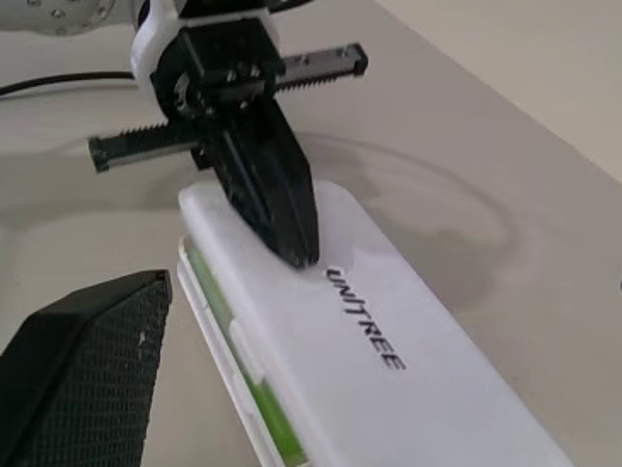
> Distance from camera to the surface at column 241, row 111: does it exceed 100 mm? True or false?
True.
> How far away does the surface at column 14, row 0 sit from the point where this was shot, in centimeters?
29.7 cm.
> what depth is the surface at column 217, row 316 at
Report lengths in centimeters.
26.5 cm.
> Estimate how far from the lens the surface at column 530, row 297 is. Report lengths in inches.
12.0 in.
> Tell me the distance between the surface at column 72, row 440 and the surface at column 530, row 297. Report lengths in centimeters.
26.9 cm.
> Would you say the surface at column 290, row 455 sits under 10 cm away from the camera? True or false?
False.
